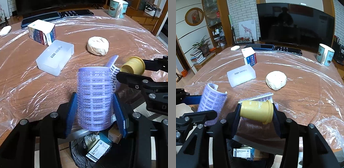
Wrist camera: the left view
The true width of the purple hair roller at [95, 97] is 0.037 m.
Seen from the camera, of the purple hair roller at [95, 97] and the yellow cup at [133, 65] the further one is the yellow cup.
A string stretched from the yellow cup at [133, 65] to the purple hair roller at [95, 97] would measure 0.080 m.
